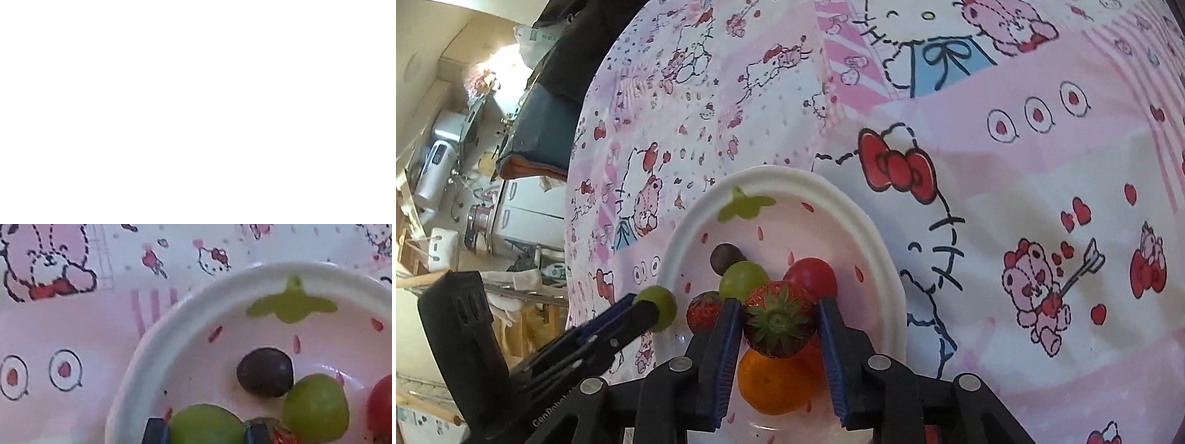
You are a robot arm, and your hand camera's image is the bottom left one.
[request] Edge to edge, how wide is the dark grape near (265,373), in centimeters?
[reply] Approx. 2.7 centimeters.
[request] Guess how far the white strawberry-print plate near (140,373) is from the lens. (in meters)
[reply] Approx. 0.155 meters.
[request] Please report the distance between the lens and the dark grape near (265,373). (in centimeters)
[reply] Approx. 17.7 centimeters.
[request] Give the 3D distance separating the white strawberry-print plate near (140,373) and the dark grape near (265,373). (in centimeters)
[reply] Approx. 5.8 centimeters.
